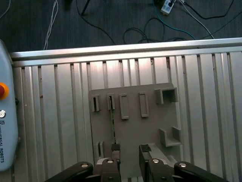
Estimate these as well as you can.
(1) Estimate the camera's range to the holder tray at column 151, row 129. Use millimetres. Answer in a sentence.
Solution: In camera coordinates, the holder tray at column 151, row 129 has a depth of 360 mm.
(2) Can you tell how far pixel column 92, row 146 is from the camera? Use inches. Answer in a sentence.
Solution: In camera coordinates, pixel column 92, row 146 has a depth of 14.3 in.
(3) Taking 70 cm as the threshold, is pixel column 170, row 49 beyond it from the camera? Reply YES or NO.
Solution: NO
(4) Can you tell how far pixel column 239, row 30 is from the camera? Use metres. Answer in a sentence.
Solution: In this image, the depth of pixel column 239, row 30 is roughly 1.279 m.
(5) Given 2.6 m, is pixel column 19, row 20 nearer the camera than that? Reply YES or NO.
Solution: YES
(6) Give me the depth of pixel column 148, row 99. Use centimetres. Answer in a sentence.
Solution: Pixel column 148, row 99 sits 36.2 cm from the camera.
